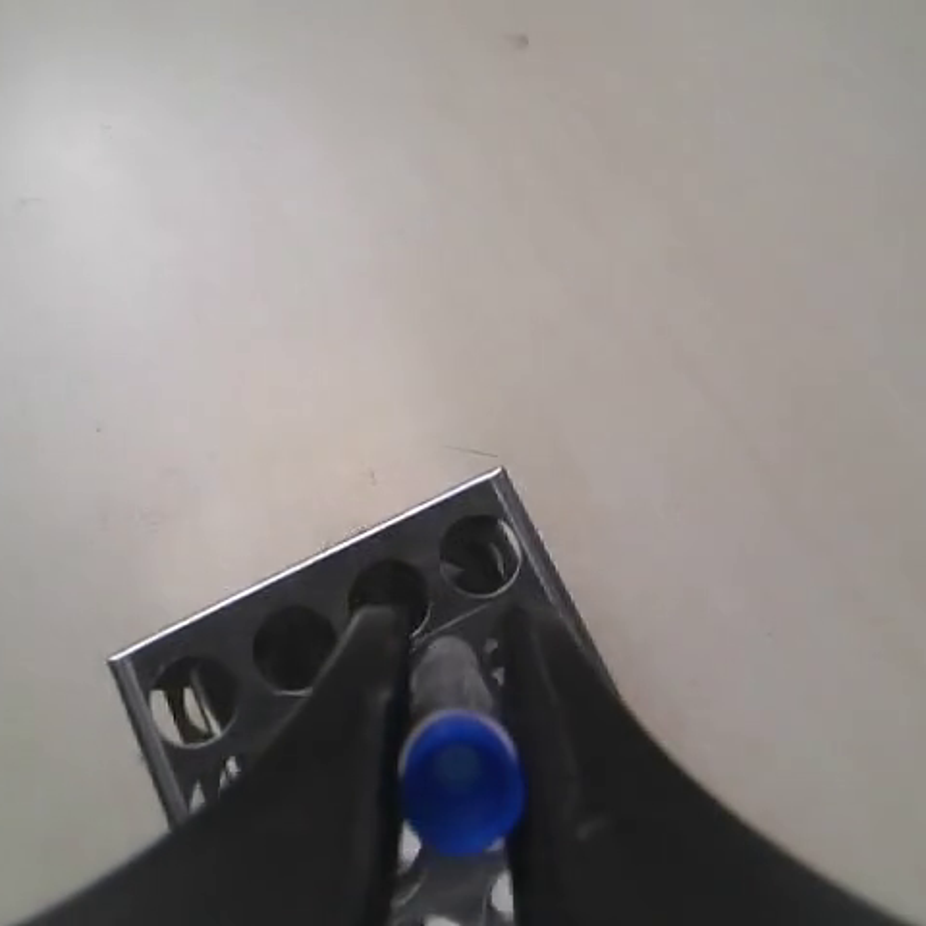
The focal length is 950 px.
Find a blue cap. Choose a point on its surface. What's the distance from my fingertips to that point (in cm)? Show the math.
Where the fingertips would meet: at (459, 676), depth ≈ 12.0 cm
Blue cap: at (460, 772), depth ≈ 9.2 cm
Forward = object depth - fingertip depth = 9.2 - 12.0 = -2.8 cm
Right of the fingertips ≈ 0.0 cm
Down from the fingertips ≈ 0.2 cm
Total distance = √(forward² + right² + down²) = √((-2.8)² + 0.0² + 0.2²) = 2.8 cm
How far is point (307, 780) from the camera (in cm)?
7.8
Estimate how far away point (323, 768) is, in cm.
7.9
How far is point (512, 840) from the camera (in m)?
0.107
